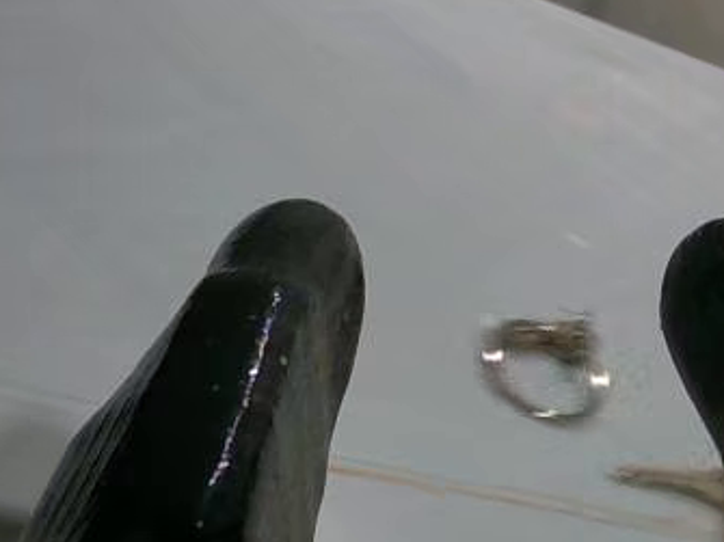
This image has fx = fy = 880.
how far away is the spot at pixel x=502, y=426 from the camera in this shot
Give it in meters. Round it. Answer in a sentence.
The depth at the spot at pixel x=502, y=426 is 0.26 m.
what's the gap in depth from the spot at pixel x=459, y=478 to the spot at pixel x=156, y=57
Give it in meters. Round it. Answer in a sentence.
From the camera, the spot at pixel x=156, y=57 is more distant than the spot at pixel x=459, y=478 by 0.16 m.
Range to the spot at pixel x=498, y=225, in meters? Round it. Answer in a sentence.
The estimated depth of the spot at pixel x=498, y=225 from the camera is 0.38 m.
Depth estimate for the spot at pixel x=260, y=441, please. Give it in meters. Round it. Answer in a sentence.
Relative to the camera, the spot at pixel x=260, y=441 sits at a depth of 0.06 m.
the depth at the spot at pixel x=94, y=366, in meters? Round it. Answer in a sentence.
The spot at pixel x=94, y=366 lies at roughly 0.22 m from the camera.
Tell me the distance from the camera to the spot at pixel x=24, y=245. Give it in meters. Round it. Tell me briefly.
The depth of the spot at pixel x=24, y=245 is 0.25 m.
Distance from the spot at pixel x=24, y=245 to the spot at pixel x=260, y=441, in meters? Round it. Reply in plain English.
Straight-line distance, the spot at pixel x=260, y=441 to the spot at pixel x=24, y=245: 0.21 m.
